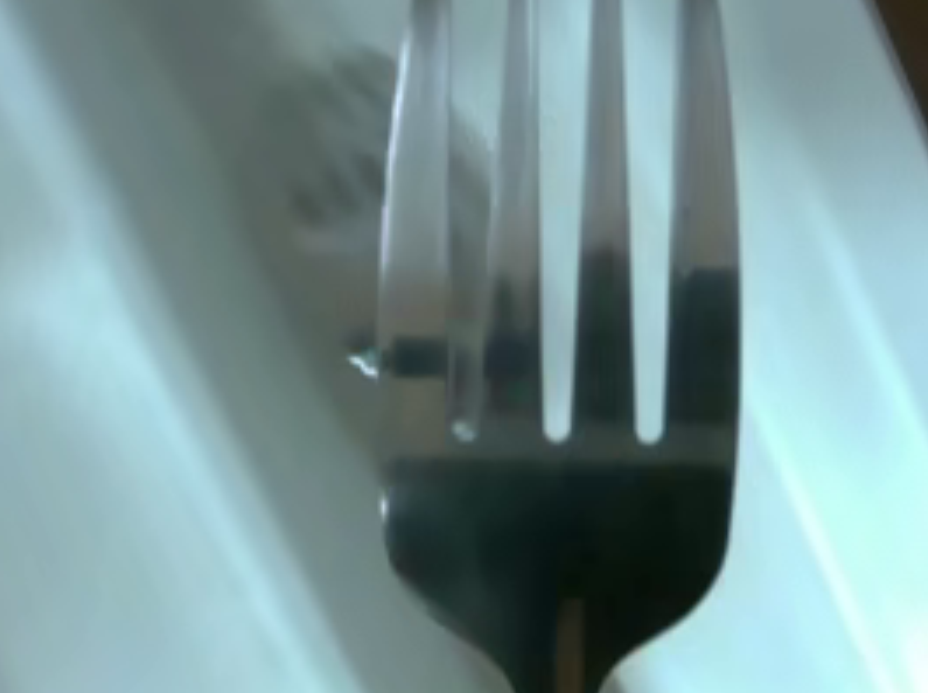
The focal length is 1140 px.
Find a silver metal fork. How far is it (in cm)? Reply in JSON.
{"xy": [551, 533], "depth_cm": 8.8}
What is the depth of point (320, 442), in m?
0.21
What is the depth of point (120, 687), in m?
0.22
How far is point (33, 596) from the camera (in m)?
0.22
